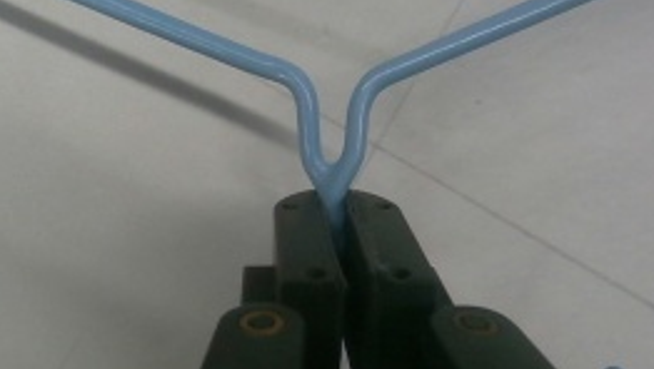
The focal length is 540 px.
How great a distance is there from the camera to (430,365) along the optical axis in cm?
7.0

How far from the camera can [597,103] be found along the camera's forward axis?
0.437ft

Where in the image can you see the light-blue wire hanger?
(333, 183)

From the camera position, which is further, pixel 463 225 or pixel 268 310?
pixel 463 225

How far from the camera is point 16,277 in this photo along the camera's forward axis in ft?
0.435

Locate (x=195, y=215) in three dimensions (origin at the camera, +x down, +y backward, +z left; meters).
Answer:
(0.008, -0.133, 0.033)

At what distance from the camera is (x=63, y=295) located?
0.436ft

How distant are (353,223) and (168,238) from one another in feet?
0.205

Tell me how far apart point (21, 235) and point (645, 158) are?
0.154 m

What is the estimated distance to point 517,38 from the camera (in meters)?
0.133

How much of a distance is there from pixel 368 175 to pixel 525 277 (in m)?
0.045

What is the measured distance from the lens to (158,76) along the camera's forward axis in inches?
5.19

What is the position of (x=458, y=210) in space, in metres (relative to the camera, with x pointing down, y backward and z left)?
(0.006, -0.133, -0.031)

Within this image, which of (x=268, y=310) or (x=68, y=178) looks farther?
(x=68, y=178)

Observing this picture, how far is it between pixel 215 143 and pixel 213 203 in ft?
0.048

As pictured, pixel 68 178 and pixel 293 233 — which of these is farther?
pixel 68 178

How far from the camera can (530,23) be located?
0.132m

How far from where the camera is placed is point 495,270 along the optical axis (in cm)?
13.4
